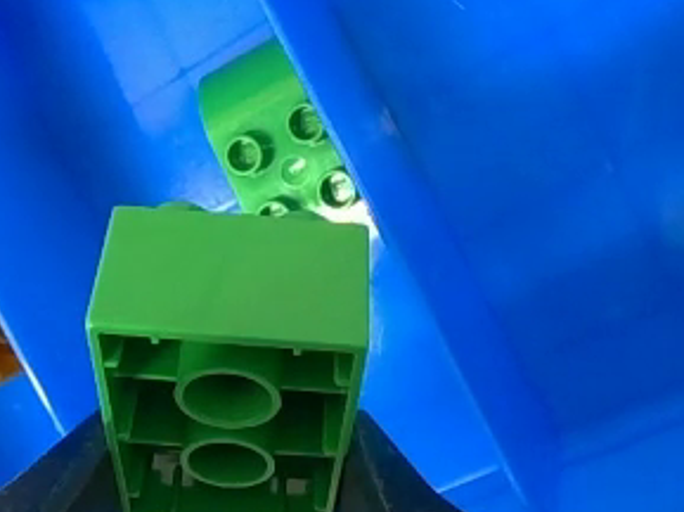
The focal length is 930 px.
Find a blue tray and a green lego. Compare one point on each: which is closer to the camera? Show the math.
Blue tray: pixel (637, 24), depth ≈ 19.8 cm
Green lego: pixel (228, 318), depth ≈ 10.6 cm
Depths: 10.6 < 19.8
Answer: green lego
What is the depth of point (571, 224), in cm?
21.1
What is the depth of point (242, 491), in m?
0.138
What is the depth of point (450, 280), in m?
0.198
